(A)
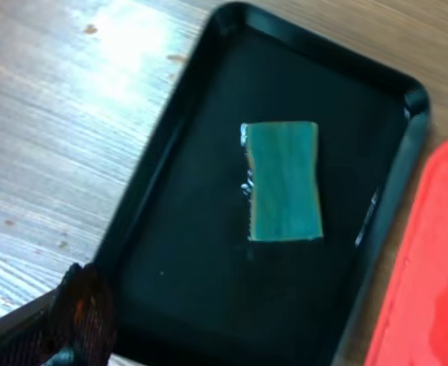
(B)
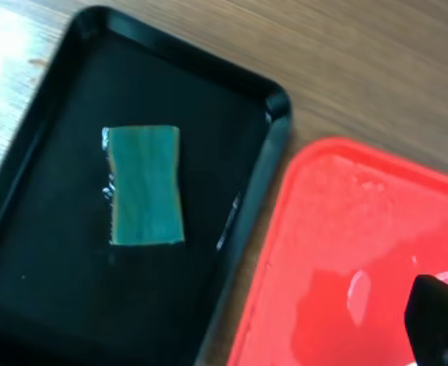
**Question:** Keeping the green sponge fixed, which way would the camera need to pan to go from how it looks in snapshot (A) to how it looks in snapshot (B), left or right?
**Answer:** Right

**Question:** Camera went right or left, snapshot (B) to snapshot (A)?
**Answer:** Left

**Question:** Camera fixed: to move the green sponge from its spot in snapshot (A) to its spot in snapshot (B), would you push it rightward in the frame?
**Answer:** No

